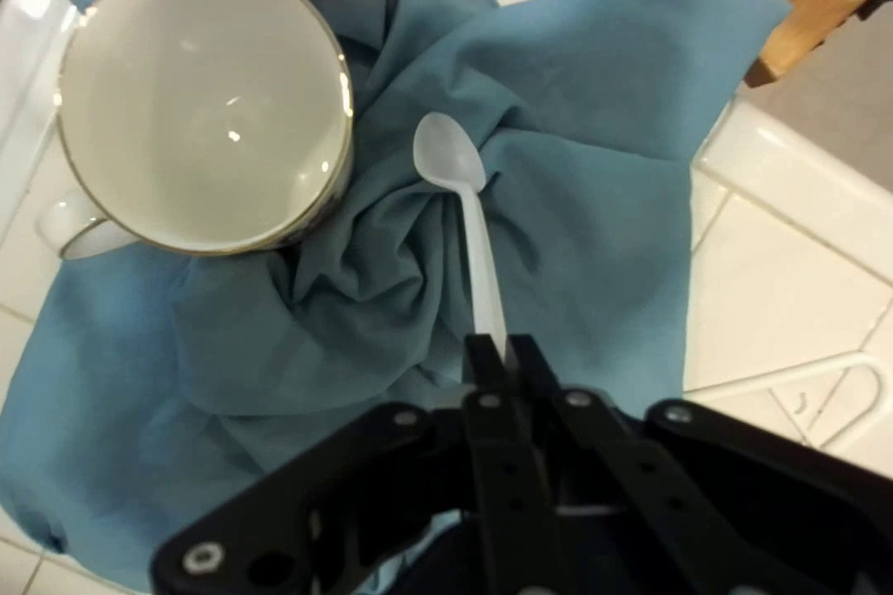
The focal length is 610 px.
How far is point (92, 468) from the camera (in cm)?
27.1
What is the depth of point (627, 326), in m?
0.280
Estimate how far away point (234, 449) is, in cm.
28.7
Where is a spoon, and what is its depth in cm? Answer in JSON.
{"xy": [446, 159], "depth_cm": 23.8}
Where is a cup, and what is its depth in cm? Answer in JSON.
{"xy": [204, 118], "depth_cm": 20.1}
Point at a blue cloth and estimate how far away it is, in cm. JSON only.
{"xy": [204, 360], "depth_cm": 25.1}
